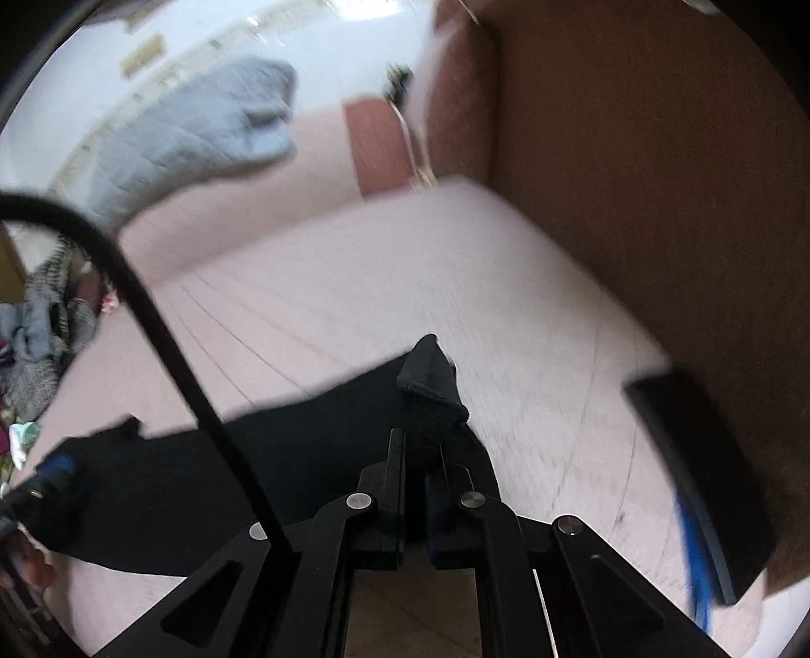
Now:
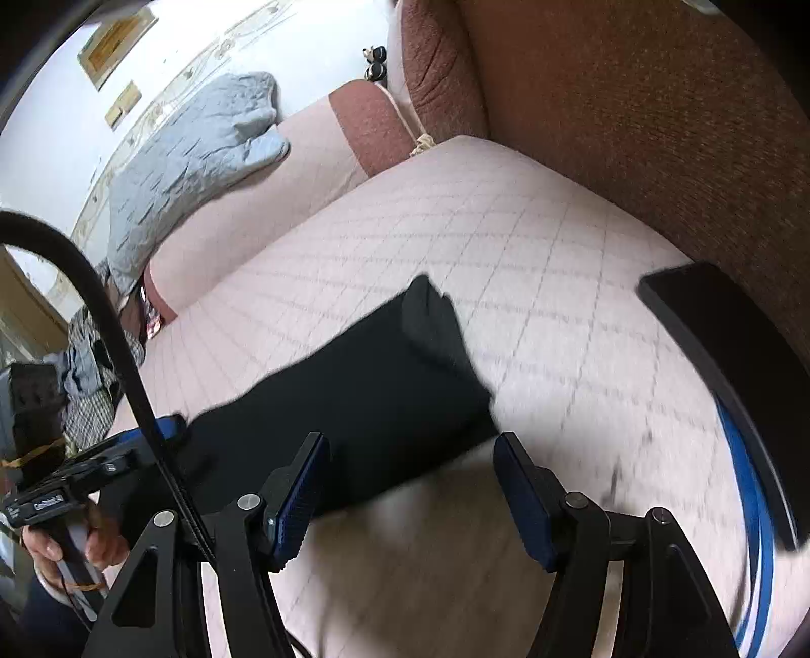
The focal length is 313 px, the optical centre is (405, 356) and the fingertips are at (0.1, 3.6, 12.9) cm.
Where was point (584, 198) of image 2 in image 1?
[580, 280]
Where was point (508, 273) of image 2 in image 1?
[508, 349]
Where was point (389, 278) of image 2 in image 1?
[384, 324]
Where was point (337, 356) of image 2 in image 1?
[338, 401]
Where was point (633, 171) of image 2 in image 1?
[630, 264]
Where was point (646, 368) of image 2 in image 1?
[623, 462]
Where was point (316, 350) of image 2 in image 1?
[312, 392]
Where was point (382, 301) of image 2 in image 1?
[382, 353]
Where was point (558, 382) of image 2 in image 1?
[550, 465]
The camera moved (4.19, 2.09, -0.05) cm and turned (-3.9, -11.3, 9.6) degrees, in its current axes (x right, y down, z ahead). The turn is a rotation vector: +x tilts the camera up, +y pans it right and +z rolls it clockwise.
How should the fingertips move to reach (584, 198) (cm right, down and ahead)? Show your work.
Match in image 1: (580, 280)
Lens distortion: too large to triangulate
Depth by eye ≈ 21.0 cm
Right of the camera ≈ 15.3 cm
Down from the camera ≈ -13.5 cm
Offset = (right, down, depth) - fingertips = (15.3, -13.5, 21.0) - (0.1, 3.6, 12.9) = (15.2, -17.1, 8.1) cm
Is that point where the fingertips would close? no
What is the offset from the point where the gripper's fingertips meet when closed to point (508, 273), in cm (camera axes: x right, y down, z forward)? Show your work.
Match in image 1: (508, 349)
Lens distortion: small
Without the rotation = (508, 349) rotated by (3.9, 11.3, -9.6) degrees = (578, 302)
Disparity in x = 578 - 508 = 70 px
Pixels from centre = 578 - 405 = 173 px
Depth = (focal length * move right - pixels from centre * move ahead) / disparity = (313 * 4.19 - 173 * (-0.05)) / 70 = (1311.47 - (-8.65)) / 70 = 1320.12 / 70 = 18.9 cm
Right of the camera ≈ 6.6 cm
Down from the camera ≈ -5.4 cm
Offset = (right, down, depth) - fingertips = (6.6, -5.4, 18.9) - (0.1, 3.6, 12.9) = (6.5, -9.0, 6.0) cm
Is that point where the fingertips would close? no
